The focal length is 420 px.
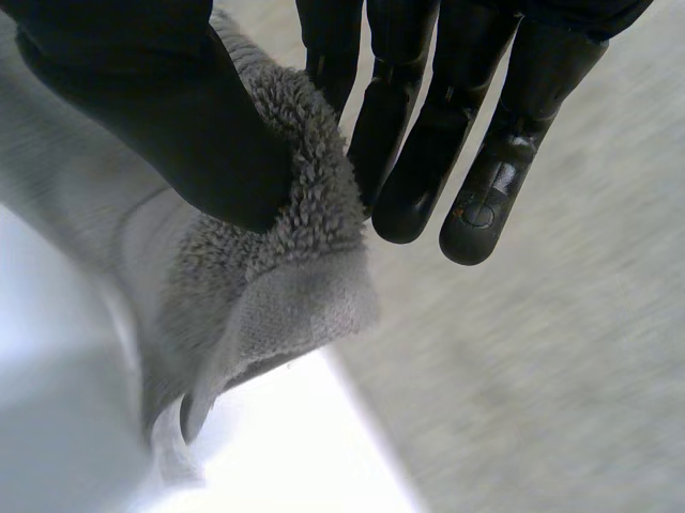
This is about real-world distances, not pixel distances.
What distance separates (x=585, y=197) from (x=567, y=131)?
0.273 ft

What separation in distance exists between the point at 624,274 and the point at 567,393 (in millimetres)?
157

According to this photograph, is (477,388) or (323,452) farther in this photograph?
(477,388)

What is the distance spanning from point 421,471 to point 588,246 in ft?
1.164

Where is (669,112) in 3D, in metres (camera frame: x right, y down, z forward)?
(0.381, -0.162, 0.481)

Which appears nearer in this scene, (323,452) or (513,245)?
(323,452)

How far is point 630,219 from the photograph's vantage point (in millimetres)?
489

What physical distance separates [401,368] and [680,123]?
0.439 meters

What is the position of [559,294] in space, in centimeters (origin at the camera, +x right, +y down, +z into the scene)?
(26.8, 5.0, 50.9)

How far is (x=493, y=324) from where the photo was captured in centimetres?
53.0

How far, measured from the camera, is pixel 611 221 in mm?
495

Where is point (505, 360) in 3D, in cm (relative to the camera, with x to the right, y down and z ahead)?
(20.8, 13.5, 52.5)

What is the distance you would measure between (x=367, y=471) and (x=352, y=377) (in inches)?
4.97

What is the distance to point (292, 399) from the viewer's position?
439 mm

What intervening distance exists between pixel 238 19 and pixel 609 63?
525 millimetres

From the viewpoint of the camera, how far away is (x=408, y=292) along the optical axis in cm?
56.4

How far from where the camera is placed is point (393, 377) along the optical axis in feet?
1.857

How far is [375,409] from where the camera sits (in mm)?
571

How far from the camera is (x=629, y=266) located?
487mm

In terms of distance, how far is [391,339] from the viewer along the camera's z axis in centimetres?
56.9
